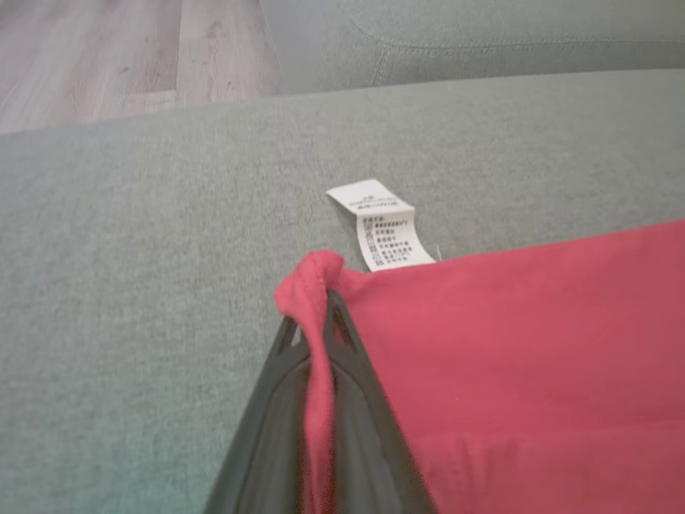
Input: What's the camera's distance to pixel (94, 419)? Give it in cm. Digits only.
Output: 9.4
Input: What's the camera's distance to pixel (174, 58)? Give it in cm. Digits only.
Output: 100.2
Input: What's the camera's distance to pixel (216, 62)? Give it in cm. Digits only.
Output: 99.8
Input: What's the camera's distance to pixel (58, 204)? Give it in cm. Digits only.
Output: 15.0
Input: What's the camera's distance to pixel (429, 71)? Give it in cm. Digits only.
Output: 38.2
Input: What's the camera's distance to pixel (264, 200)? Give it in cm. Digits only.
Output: 15.3
